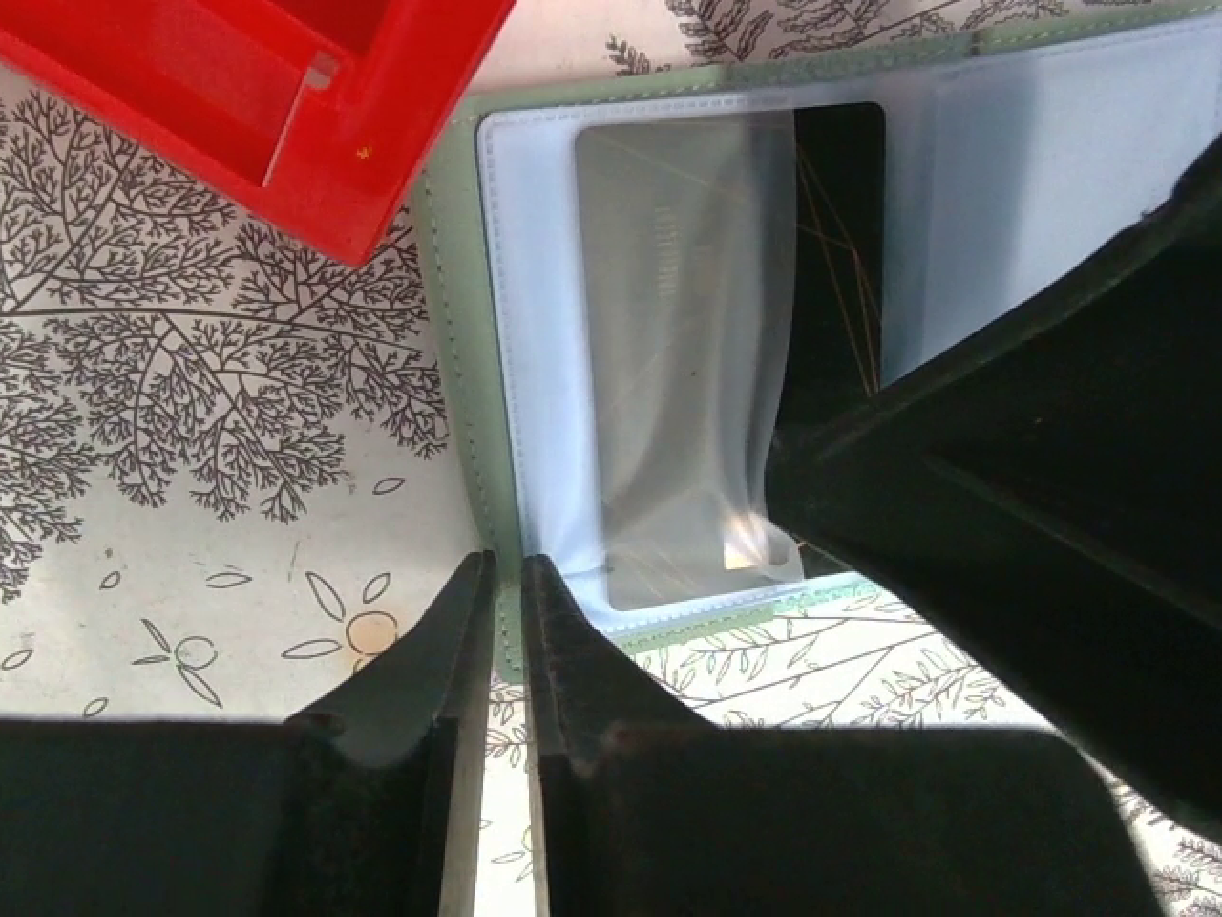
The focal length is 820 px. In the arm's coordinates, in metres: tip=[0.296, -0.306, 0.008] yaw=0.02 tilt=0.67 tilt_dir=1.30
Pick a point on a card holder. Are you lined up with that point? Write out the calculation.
Card holder: pixel (1049, 123)
Going straight down, the gripper lands at: (507, 566)
Error right in the image ≈ 0.098 m
Error up in the image ≈ 0.080 m
Image right, in the arm's axes = (cos(yaw), sin(yaw)) = (cos(0.02), sin(0.02)) = (1.000, 0.020)
Image up, in the arm's axes = (-sin(yaw), cos(yaw)) = (-0.020, 1.000)
Move = error right × image right + error up × image up = 0.098 × (1.000, 0.020) + 0.080 × (-0.020, 1.000) = (0.096, 0.082) m
New position = tip + move = (0.296, -0.306) + (0.096, 0.082) = (0.392, -0.224) m
Distance to move = √(0.096² + 0.082²) = 0.126 m
Lined up (within 0.02 m)? 0.126 ≥ 0.02, so no
